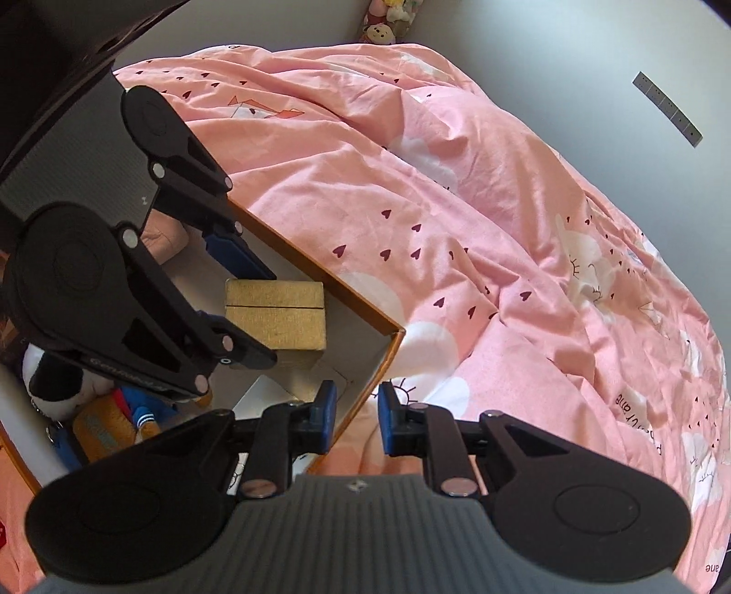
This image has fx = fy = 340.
- Estimate depth: pixel <260, 132>. Report lengths in mm. Say it as you would aloud.
- Three hundred seventy-five millimetres.
- How far into the scene is pixel <267, 569>, counting from the camera (mm)? Say it as you would aloud.
- Thirty-five millimetres.
- Pixel <606, 221> is how far from the camera (mm)? Say it as you would aloud.
- Six hundred sixty-four millimetres.
- Camera distance of pixel <122, 194> (mm)? Say it as you would aloud.
- Ninety-eight millimetres.
- Compare pixel <246, 85> with pixel <418, 433>: which one is closer to the camera?
- Pixel <418, 433>.
- Distance of pixel <606, 221> relative to pixel <122, 194> (mm)? Say it as you would aloud.
- Nine hundred fourteen millimetres.
